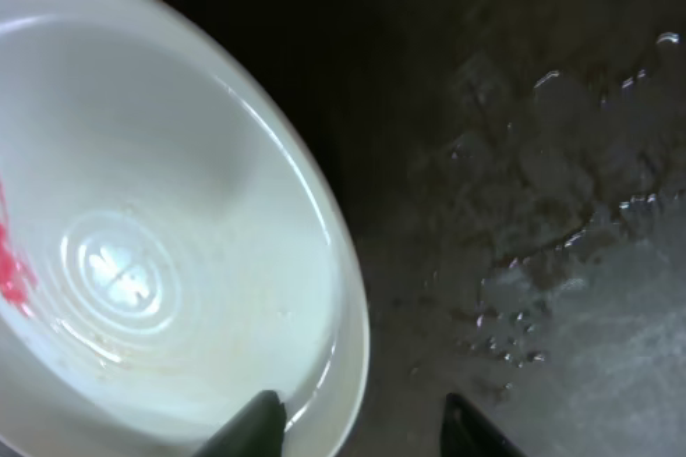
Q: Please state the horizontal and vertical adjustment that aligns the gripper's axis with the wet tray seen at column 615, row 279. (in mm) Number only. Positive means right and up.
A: [69, 14]
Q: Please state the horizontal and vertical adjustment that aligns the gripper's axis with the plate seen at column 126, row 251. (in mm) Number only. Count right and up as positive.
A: [-80, 6]
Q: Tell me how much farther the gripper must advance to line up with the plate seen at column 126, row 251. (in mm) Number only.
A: 67
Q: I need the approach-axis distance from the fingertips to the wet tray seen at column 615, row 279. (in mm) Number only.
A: 35
